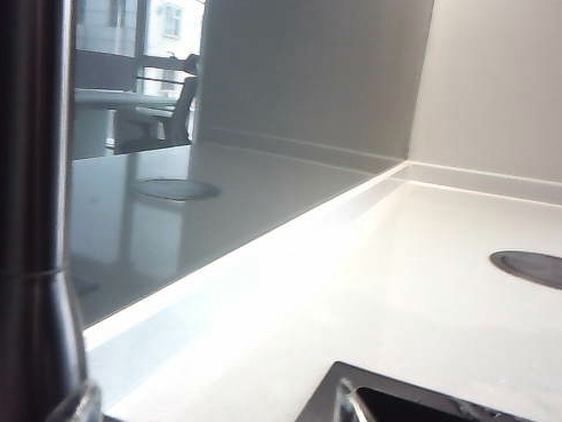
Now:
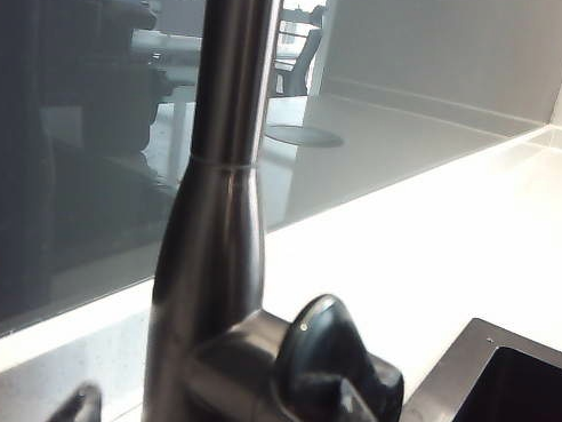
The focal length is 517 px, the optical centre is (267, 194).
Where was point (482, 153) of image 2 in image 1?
[347, 194]
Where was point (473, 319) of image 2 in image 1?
[335, 363]
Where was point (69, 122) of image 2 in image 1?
out of view
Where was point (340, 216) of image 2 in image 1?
[206, 276]
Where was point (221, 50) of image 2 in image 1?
[13, 165]
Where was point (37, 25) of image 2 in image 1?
out of view
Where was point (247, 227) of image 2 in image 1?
[58, 331]
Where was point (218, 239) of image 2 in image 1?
[27, 348]
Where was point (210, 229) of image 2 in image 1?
[18, 339]
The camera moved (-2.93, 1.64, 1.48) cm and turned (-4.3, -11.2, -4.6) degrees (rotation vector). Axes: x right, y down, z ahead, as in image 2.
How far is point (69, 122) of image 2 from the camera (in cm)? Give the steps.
Same point in image 1: out of view, so can't triangulate
Estimated depth ~ 21.2 cm
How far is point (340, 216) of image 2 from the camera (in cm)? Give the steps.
Same point in image 1: (206, 276)
Lens distortion: small
With the camera's turn undone = (206, 276) rotated by (4.3, 11.2, 4.6) degrees = (303, 235)
Shift in x = 303 - 340 = -37 px
Pixels from centre = 303 - 267 = 36 px
Depth = (focal length * move right - pixels from centre * move ahead) / shift = (517 * (-2.93) - 36 * 1.48) / (-37) = (-1514.81 - 53.28) / (-37) = -1568.09 / (-37) = 42.4 cm
